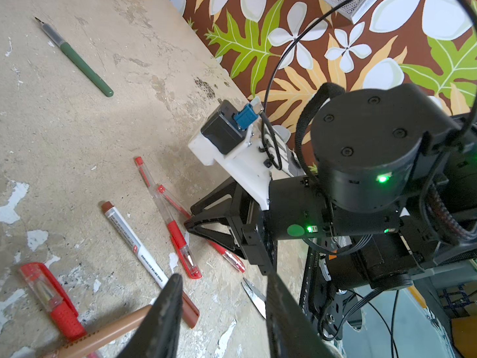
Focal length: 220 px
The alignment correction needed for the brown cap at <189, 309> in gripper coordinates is 0.033 metres to the left and 0.127 metres down.
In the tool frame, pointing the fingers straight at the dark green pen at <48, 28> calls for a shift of 0.223 metres to the left and 0.104 metres up.
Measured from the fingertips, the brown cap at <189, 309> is 0.147 metres away.
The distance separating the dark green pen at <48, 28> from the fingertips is 0.357 metres.
